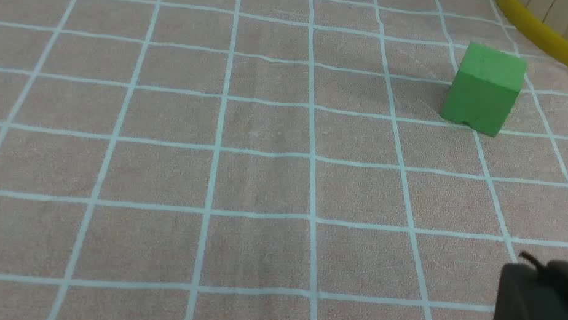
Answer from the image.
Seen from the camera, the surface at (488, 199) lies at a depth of 283 mm.
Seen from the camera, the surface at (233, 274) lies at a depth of 232 mm.
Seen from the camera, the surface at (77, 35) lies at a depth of 323 mm.
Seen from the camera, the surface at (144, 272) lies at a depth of 227 mm.
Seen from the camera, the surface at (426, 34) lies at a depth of 381 mm.
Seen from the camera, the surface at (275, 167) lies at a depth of 276 mm.
